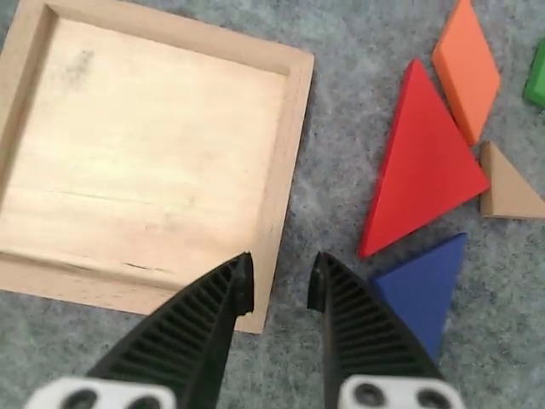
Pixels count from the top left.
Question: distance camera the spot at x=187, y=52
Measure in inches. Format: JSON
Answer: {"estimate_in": 6.7}

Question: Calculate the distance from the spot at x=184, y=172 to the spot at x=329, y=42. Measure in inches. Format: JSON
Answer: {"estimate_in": 3.7}

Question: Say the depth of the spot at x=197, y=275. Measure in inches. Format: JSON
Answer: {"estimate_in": 6.3}

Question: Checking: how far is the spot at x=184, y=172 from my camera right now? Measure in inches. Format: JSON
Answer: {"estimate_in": 6.4}

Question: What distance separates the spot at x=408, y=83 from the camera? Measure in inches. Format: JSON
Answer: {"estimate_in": 7.0}

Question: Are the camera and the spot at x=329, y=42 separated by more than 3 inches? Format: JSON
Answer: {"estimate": true}

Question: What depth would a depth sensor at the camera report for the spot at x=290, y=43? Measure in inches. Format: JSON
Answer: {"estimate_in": 7.1}

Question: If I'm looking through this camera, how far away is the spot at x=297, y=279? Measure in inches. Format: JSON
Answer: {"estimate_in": 6.5}

